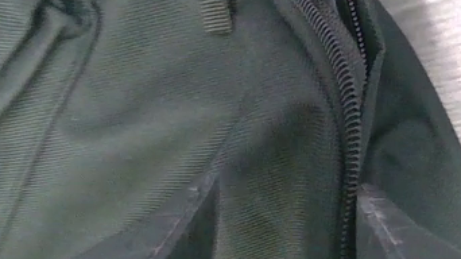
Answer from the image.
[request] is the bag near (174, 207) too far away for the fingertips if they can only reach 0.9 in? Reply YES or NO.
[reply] YES
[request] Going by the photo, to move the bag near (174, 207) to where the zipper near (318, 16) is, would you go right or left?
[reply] Right
